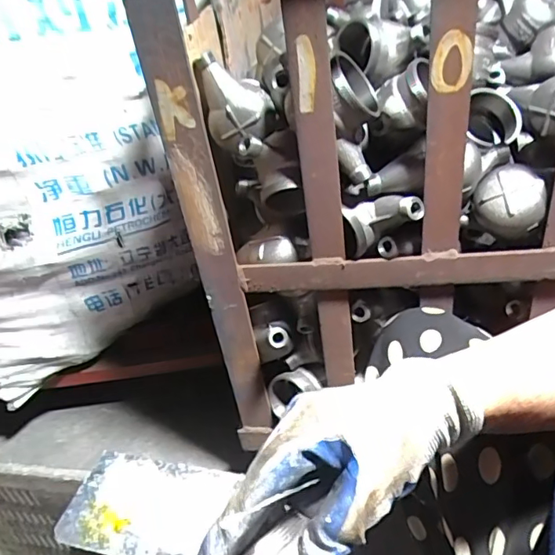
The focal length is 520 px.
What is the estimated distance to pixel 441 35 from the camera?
47.0 centimetres

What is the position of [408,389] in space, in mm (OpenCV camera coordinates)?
(78, 66, 306)

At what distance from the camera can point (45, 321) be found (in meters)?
0.908

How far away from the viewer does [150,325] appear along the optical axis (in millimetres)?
1058

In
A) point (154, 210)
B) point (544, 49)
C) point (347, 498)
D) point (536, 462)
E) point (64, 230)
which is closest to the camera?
point (347, 498)

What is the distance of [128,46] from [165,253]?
0.362 m

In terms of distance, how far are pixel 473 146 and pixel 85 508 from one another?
60.4 centimetres

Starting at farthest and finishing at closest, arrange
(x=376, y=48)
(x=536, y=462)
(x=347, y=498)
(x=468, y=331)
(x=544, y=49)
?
(x=544, y=49) → (x=376, y=48) → (x=468, y=331) → (x=536, y=462) → (x=347, y=498)

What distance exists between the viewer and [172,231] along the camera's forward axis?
37.95 inches

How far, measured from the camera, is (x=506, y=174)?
57.5 cm

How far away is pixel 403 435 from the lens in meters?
0.283

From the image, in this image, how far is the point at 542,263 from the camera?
594 mm

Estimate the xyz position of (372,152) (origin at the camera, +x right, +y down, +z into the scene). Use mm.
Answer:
(108, -141, 585)

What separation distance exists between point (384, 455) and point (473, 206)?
0.416 meters

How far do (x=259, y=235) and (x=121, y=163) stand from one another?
0.300 m

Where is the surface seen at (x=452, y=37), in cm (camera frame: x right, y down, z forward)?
(15.9, -21.8, 47.0)

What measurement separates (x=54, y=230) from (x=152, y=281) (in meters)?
0.232

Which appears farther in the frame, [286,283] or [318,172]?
[286,283]

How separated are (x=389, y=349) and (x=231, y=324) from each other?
238 mm

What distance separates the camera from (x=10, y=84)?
727 millimetres

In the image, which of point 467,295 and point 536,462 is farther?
point 467,295

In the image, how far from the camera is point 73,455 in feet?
3.297

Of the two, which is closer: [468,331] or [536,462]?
[536,462]
